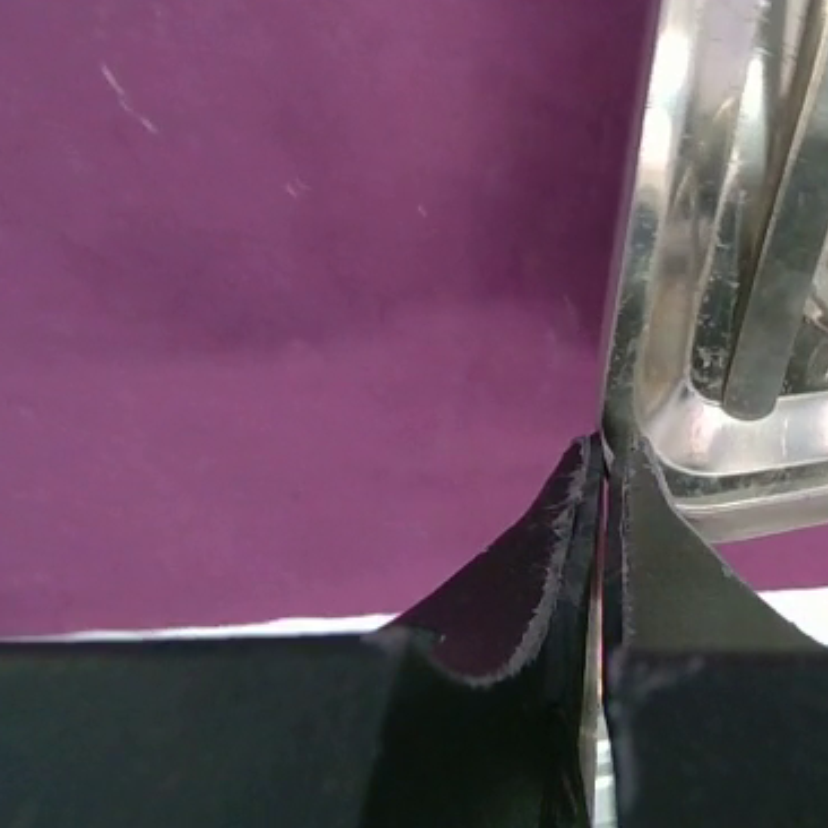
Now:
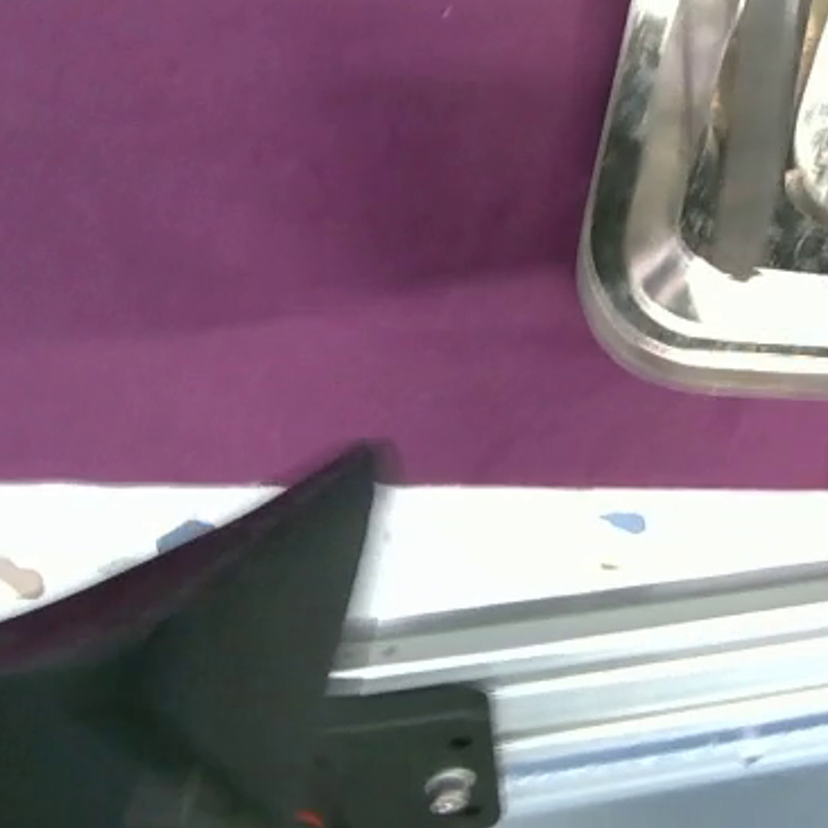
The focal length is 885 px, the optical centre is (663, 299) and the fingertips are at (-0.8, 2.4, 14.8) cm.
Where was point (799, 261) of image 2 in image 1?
[811, 378]
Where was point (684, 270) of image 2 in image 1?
[697, 415]
